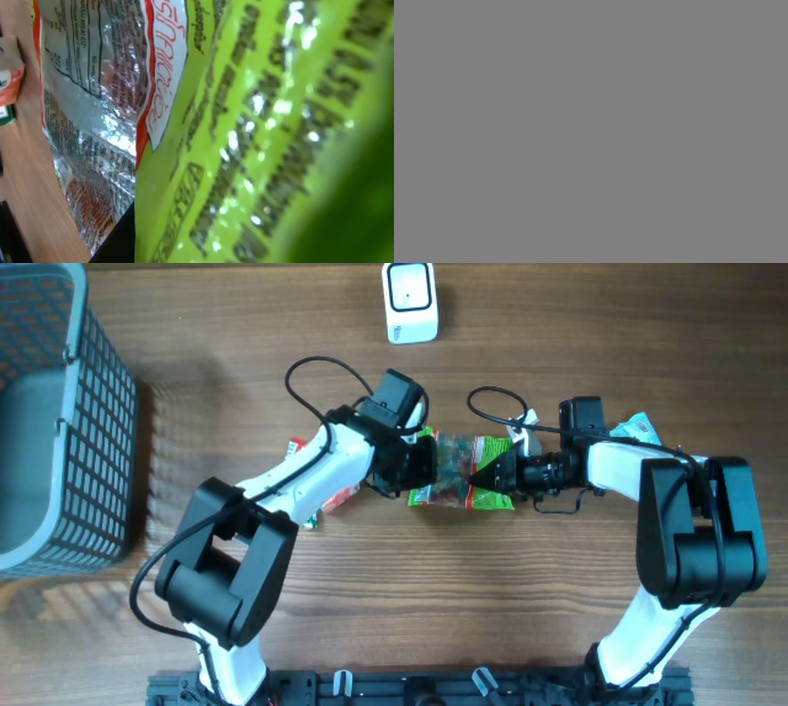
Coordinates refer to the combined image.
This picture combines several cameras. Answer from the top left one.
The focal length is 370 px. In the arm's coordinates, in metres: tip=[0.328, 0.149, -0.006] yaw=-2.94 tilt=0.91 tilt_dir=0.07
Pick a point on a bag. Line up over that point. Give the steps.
Bag: at (277, 44)
Where the gripper would land: (180, 214)
Gap right in the image ≈ 0.033 m
Gap up in the image ≈ 0.053 m
Image right, in the arm's axes = (cos(yaw), sin(yaw)) = (cos(-2.94), sin(-2.94)) = (-0.980, -0.200)
Image up, in the arm's axes = (-sin(yaw), cos(yaw)) = (0.200, -0.980)
Move = gap right · image right + gap up · image up = 0.033 · (-0.980, -0.200) + 0.053 · (0.200, -0.980) = (-0.022, -0.059) m
Goal = tip + move = (0.328, 0.149) + (-0.022, -0.059) = (0.306, 0.090) m
Distance to move = √((-0.022)² + (-0.059)²) = 0.063 m
Already lined up (within 0.02 m)? 0.063 ≥ 0.02, so no
